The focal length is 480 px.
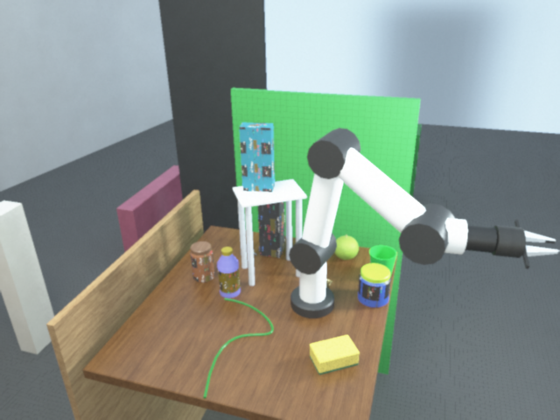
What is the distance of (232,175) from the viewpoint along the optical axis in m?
2.928

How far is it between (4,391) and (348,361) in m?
1.800

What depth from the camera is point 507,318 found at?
2.559 meters

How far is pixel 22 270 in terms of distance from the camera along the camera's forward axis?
221.6cm

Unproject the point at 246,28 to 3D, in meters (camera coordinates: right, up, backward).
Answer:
(-0.175, 0.943, -2.508)

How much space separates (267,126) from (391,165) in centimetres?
65.3

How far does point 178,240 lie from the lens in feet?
5.344

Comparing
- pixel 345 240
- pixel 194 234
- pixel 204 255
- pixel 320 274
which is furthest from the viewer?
pixel 194 234

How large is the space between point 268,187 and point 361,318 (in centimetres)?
44.4

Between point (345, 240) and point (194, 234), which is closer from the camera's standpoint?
point (345, 240)

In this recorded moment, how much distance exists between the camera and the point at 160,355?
3.910ft

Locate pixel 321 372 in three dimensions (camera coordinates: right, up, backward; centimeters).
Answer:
(9.7, -37.7, -112.3)

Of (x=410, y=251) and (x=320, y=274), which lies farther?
(x=320, y=274)

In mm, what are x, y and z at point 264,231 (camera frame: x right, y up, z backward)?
(-49, -69, -1545)

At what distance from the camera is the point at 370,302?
1331mm

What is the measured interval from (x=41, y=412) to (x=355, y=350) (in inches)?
63.25

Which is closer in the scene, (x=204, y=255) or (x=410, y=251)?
(x=410, y=251)

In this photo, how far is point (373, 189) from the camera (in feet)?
3.382

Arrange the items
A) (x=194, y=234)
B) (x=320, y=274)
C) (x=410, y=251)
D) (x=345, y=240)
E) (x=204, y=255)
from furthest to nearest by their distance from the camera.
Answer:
1. (x=194, y=234)
2. (x=345, y=240)
3. (x=204, y=255)
4. (x=320, y=274)
5. (x=410, y=251)

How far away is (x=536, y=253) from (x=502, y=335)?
5.593 ft

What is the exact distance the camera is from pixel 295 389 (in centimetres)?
109.0

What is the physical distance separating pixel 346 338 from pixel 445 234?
1.270 ft

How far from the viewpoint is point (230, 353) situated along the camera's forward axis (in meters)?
1.196
